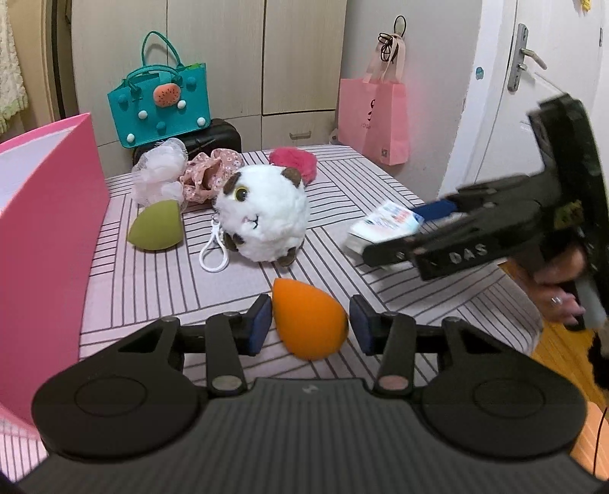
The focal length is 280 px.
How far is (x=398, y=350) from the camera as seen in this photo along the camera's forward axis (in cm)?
7.7

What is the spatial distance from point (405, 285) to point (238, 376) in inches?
7.29

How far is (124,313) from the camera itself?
0.17m

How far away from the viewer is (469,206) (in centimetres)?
22.5

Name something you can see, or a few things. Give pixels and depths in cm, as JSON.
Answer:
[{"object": "striped worktop", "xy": [160, 274], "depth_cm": 20.5}]

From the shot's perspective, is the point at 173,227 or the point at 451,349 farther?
the point at 173,227

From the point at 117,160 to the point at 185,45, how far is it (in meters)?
0.48

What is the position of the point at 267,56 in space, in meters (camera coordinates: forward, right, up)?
(0.898, -0.149, 0.664)

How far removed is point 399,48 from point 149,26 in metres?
0.82

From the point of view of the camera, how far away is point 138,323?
166 millimetres

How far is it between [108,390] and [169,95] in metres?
0.81

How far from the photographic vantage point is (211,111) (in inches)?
37.06

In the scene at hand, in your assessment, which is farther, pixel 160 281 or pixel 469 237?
pixel 160 281

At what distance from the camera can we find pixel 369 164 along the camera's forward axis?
0.41 m

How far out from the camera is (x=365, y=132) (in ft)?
2.97

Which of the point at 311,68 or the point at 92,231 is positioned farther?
the point at 311,68

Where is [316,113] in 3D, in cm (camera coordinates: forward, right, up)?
(114.7, 4.0, 52.5)

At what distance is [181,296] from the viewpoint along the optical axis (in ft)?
0.63
